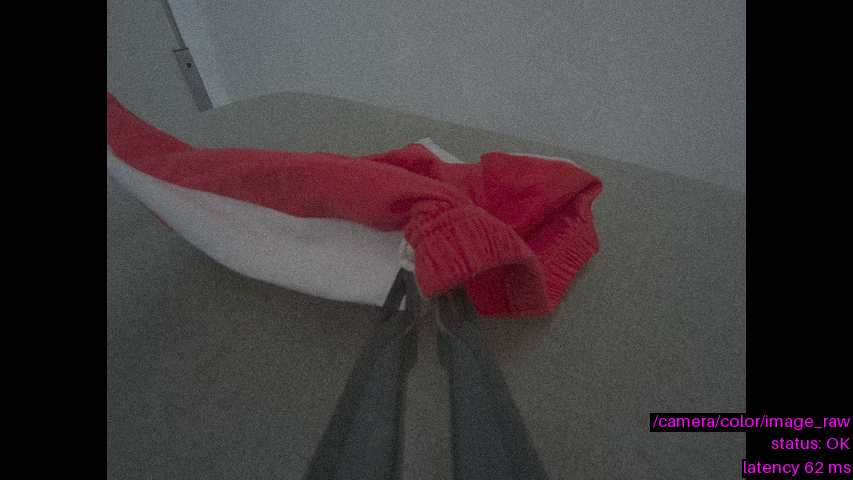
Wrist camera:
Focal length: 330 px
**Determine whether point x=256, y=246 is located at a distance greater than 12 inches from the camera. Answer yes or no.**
no

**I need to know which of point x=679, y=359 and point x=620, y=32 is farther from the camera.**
point x=620, y=32

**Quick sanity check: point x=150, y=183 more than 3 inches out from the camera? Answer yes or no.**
yes

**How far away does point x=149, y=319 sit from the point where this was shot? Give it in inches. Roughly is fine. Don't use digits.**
eight inches

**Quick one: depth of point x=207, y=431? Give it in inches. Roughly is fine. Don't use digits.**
six inches

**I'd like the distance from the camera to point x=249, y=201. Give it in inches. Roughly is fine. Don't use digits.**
six inches

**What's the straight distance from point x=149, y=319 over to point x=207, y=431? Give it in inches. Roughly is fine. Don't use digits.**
four inches

